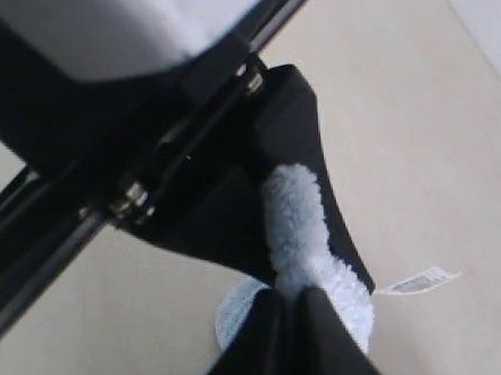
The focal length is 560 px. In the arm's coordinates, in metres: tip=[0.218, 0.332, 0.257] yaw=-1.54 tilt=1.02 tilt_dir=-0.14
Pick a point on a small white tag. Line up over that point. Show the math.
Small white tag: pixel (434, 276)
Where the gripper would land: below the picture
Offset right in the picture ≈ 0.205 m
Offset up in the picture ≈ 0.170 m
Picture right, in the arm's axes = (cos(yaw), sin(yaw)) = (cos(-1.54), sin(-1.54)) = (0.031, -1.000)
Picture up, in the arm's axes = (-sin(yaw), cos(yaw)) = (1.000, 0.031)
Move = offset right * picture right + offset up * picture up = 0.205 * (0.031, -1.000) + 0.170 * (1.000, 0.031) = (0.176, -0.200) m
Target = tip + move = (0.218, 0.332) + (0.176, -0.200) = (0.394, 0.132) m
Length of the move = sqrt(0.176^2 + (-0.200)^2) = 0.266 m
Lined up before moving (within 0.02 m)? 0.266 >= 0.02, so no
